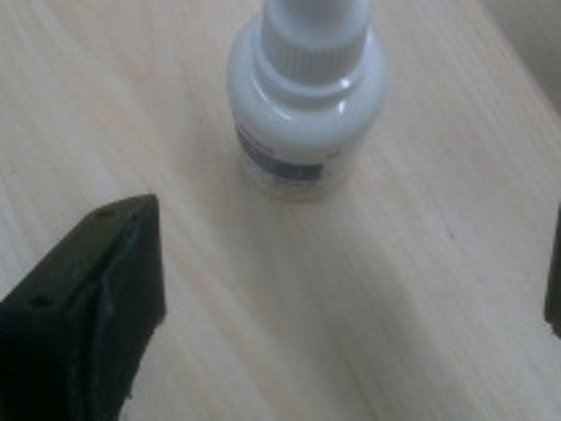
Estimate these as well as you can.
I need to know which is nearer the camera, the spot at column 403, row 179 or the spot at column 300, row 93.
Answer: spot at column 300, row 93
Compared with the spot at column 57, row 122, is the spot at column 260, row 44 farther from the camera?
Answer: No.
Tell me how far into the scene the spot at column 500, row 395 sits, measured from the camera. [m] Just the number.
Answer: 0.148
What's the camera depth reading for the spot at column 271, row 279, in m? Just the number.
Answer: 0.152
